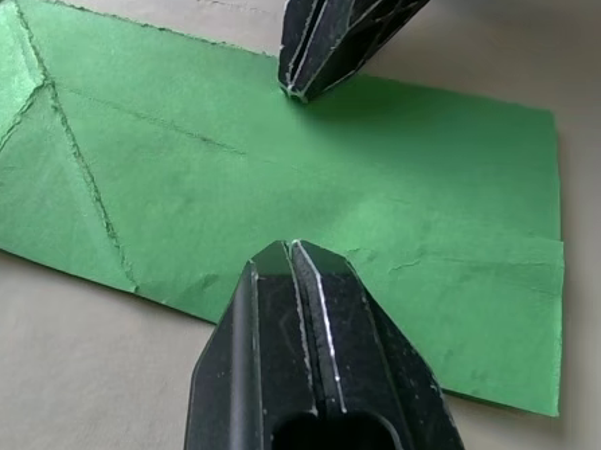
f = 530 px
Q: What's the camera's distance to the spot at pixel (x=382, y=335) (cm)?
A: 7.1
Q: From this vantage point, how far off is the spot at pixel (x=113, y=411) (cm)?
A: 8.9
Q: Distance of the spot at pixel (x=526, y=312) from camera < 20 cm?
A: yes
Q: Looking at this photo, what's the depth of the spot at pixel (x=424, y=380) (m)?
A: 0.067
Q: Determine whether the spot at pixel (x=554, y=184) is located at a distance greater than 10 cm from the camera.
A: yes
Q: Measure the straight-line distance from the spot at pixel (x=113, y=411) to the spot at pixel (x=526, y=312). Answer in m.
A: 0.079
